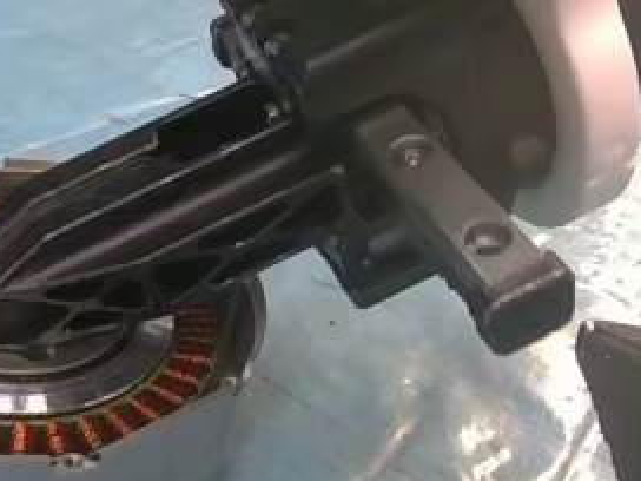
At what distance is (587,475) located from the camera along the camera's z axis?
0.223 m

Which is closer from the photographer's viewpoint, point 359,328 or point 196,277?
point 196,277

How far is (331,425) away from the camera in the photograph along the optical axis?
217 millimetres

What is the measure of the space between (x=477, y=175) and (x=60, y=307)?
0.070 meters

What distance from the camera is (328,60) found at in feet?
0.456

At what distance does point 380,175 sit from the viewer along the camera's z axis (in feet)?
0.443

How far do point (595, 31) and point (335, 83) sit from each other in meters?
0.037

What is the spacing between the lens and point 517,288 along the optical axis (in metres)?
0.118

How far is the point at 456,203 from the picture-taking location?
0.127 meters

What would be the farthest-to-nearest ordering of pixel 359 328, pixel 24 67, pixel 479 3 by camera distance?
1. pixel 24 67
2. pixel 359 328
3. pixel 479 3

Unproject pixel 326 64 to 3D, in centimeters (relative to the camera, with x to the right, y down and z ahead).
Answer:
(0.1, -2.6, 13.9)

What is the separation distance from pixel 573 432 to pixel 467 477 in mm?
36

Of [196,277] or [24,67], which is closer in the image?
[196,277]

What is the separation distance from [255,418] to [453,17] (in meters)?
0.107

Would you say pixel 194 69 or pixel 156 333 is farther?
pixel 194 69

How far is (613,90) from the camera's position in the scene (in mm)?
144

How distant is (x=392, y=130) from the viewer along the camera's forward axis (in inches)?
5.42

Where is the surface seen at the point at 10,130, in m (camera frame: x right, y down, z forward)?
(-0.104, -0.037, 0.303)

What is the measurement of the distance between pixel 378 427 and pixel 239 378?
6.2 cm

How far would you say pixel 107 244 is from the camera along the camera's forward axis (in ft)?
0.476

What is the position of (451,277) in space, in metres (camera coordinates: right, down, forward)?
(0.016, 0.005, 0.124)

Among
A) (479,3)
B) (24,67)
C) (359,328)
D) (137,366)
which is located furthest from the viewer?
(24,67)

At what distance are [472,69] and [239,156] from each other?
3.7 cm
